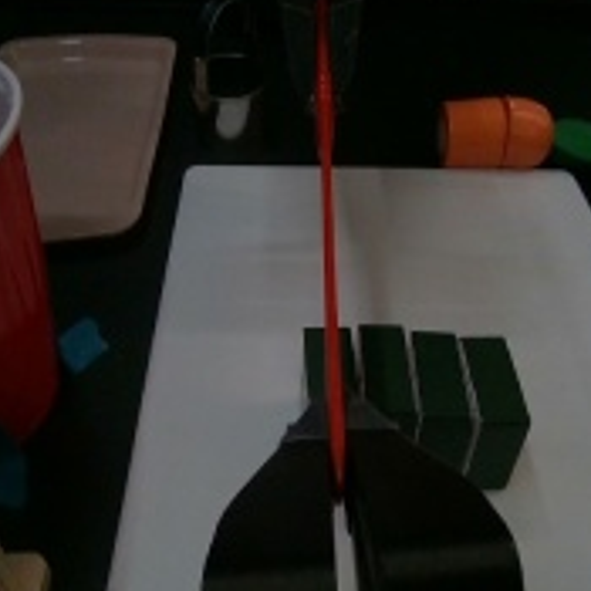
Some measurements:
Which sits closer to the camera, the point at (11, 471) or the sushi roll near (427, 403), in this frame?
sushi roll near (427, 403)

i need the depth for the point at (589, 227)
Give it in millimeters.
306

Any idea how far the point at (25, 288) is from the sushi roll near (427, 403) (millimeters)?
153

